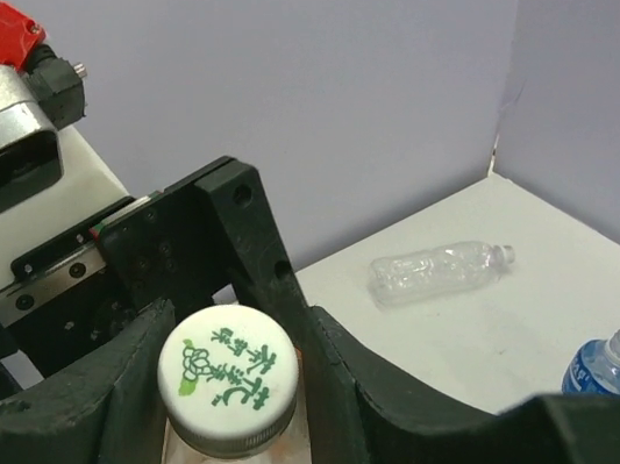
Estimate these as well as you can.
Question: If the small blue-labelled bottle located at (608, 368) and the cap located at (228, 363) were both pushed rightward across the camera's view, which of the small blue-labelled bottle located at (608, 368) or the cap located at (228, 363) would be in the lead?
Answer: The small blue-labelled bottle

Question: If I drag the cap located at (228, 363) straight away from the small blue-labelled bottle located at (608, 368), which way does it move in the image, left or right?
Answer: Left

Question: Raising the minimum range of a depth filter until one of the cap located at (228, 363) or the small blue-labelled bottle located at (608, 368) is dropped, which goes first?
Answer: The cap

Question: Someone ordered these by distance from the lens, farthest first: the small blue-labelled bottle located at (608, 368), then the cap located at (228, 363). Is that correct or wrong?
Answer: Correct

